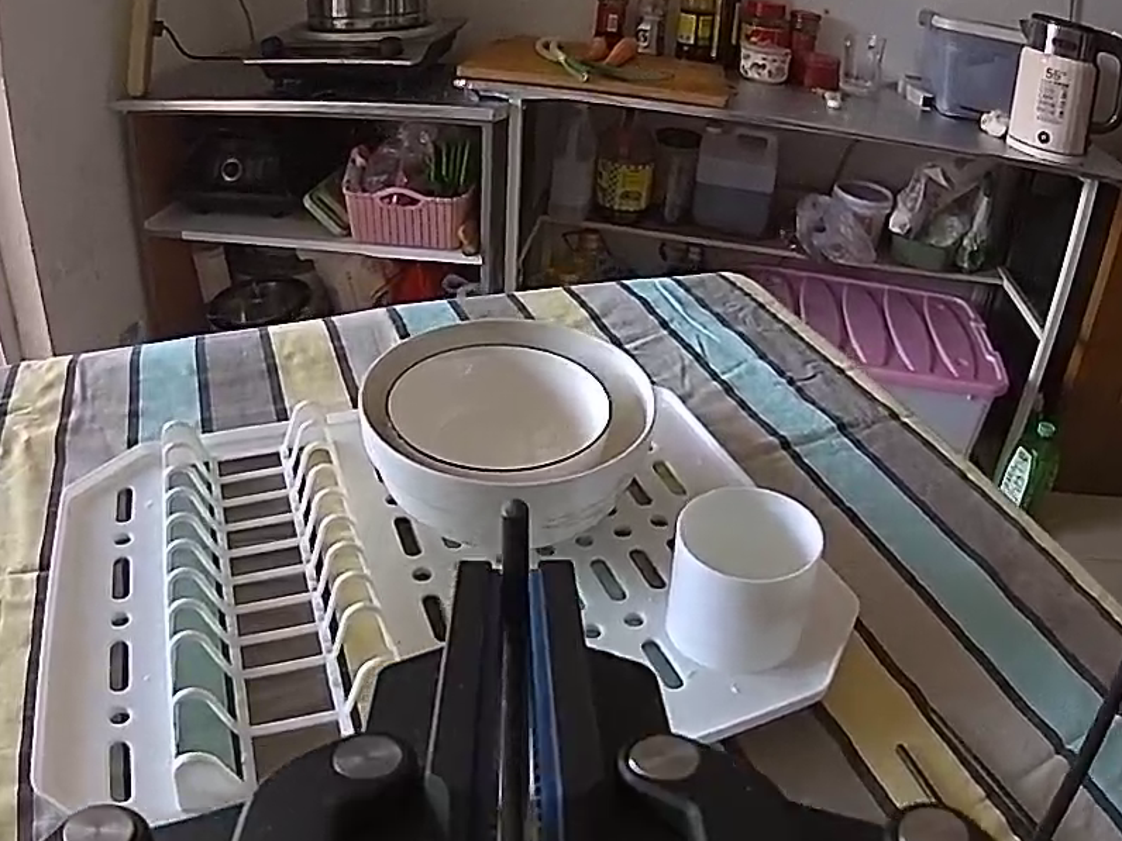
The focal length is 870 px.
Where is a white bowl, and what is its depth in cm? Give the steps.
Location: (478, 416)
Edges: (362, 435), (650, 435)
Apparent size = 650 - 362 = 288 px
Actual size ~ 14.4 cm
Depth = focal length * actual size / apparent size = 870 * 14.4 / 288 = 43.5 cm
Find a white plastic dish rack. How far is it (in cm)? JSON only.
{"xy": [236, 581], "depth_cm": 42.5}
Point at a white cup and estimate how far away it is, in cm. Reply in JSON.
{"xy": [744, 548], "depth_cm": 39.6}
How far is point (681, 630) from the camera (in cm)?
38.9
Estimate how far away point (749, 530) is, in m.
0.399
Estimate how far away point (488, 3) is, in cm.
171.0
